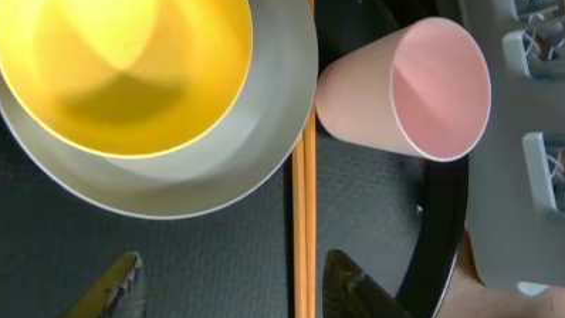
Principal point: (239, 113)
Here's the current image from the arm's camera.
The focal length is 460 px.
Q: Assuming the axes x right, y down, z forward, what is the location of the pink cup in inches relative to the camera?
A: (4.5, 0.0, 11.1)
